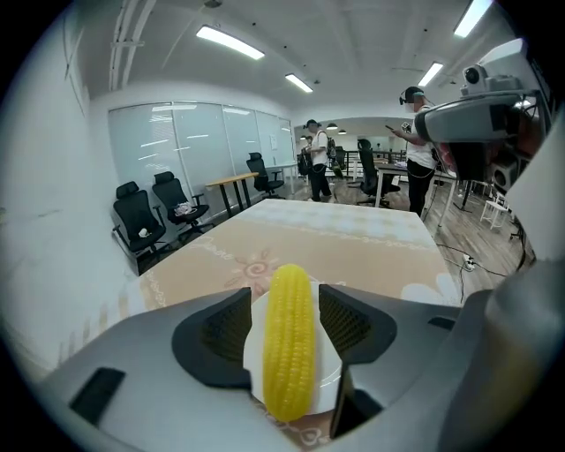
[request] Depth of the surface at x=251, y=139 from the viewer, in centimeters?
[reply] 308.3cm.
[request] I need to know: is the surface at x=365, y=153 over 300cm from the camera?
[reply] Nope.
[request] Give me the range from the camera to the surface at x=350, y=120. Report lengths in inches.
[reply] Maybe 144.1in.
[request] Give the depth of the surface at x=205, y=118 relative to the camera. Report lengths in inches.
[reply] That's 78.5in.
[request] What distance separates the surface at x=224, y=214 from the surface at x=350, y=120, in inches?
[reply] Around 197.1in.
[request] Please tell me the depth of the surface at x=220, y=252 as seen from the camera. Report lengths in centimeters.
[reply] The surface at x=220, y=252 sits about 30.4cm away.
